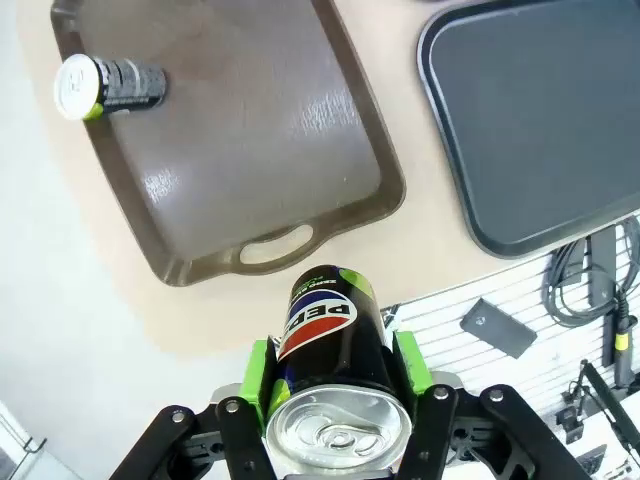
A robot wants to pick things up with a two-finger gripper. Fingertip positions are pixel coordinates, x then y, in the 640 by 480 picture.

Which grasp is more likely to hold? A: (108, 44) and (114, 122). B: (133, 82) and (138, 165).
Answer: A

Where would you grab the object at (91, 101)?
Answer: [[95, 128], [101, 43]]

